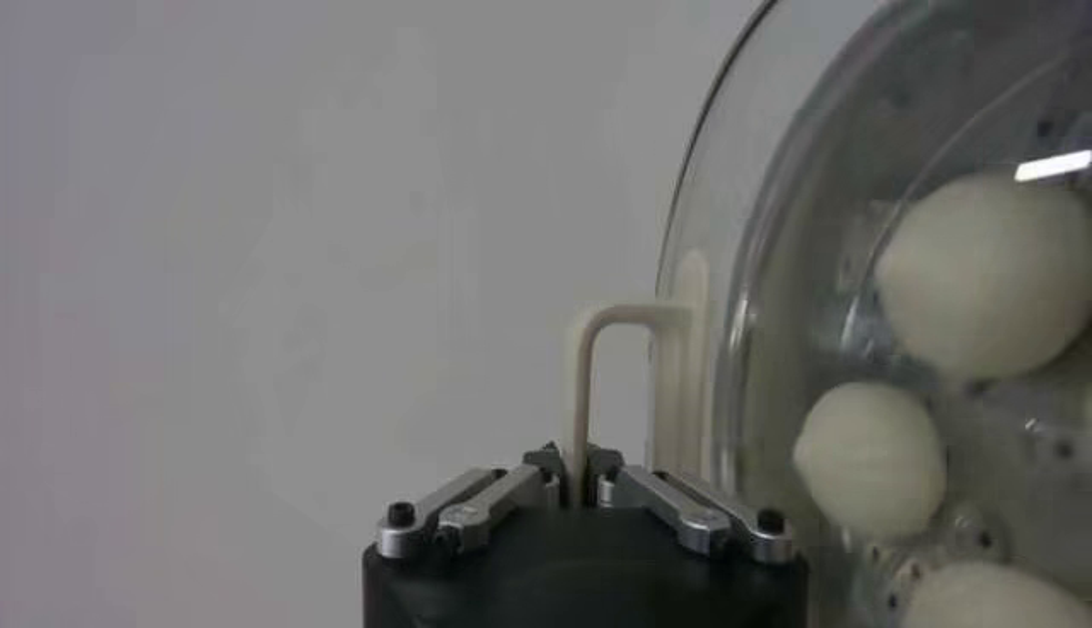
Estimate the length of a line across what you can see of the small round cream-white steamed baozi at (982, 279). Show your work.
Physical size ≈ 7.8 cm
Endpoints: (982, 174), (982, 379)
Apparent size = 379 - 174 = 205 px
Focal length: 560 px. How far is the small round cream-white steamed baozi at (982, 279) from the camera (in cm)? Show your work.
Depth = focal length · physical size / apparent size = 560 · 7.8 / 205 = 21.3 cm
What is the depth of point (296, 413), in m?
0.50
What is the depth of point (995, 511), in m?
0.23
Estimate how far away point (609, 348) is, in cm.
51.3
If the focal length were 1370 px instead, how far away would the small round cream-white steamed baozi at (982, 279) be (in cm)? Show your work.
Depth = focal length · physical size / apparent size = 1370 · 7.8 / 205 = 52.1 cm
